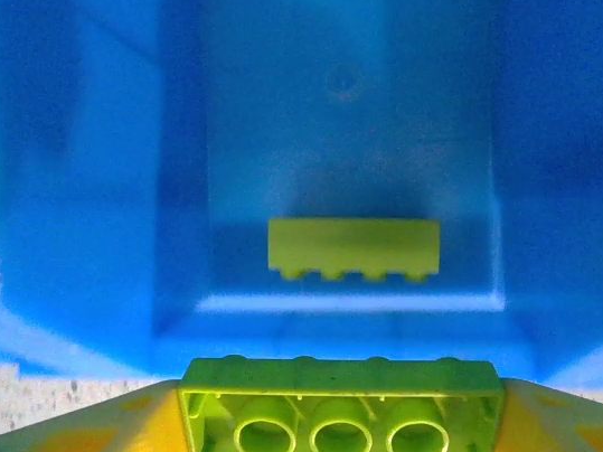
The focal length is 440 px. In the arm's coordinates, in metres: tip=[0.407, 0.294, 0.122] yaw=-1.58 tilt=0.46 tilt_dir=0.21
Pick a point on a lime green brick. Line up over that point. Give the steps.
Lime green brick: pixel (300, 427)
Going straight down, the gripper lands at: (341, 404)
Error right in the picture ≈ -0.008 m
Error up in the picture ≈ -0.005 m
Picture right, in the arm's axes = (cos(yaw), sin(yaw)) = (cos(-1.58), sin(-1.58)) = (-0.009, -1.000)
Picture up, in the arm's axes = (-sin(yaw), cos(yaw)) = (1.000, -0.009)
Move = error right × picture right + error up × picture up = -0.008 × (-0.009, -1.000) + (-0.005) × (1.000, -0.009) = (-0.005, 0.008) m
New position = tip + move = (0.407, 0.294) + (-0.005, 0.008) = (0.402, 0.302) m
Length of the move = √((-0.005)² + 0.008²) = 0.009 m
Lined up before the move (within 0.02 m)? 0.009 < 0.02, so yes
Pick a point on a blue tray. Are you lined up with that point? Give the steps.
Blue tray: pixel (166, 109)
Going straight down, the gripper lands at: (341, 404)
Error right in the picture ≈ -0.071 m
Error up in the picture ≈ 0.084 m
Picture right, in the arm's axes = (cos(yaw), sin(yaw)) = (cos(-1.58), sin(-1.58)) = (-0.009, -1.000)
Picture up, in the arm's axes = (-sin(yaw), cos(yaw)) = (1.000, -0.009)
Move = error right × picture right + error up × picture up = -0.071 × (-0.009, -1.000) + 0.084 × (1.000, -0.009) = (0.085, 0.070) m
New position = tip + move = (0.407, 0.294) + (0.085, 0.070) = (0.492, 0.364) m
Length of the move = √(0.085² + 0.070²) = 0.110 m
Lined up (within 0.02 m)? 0.110 ≥ 0.02, so no
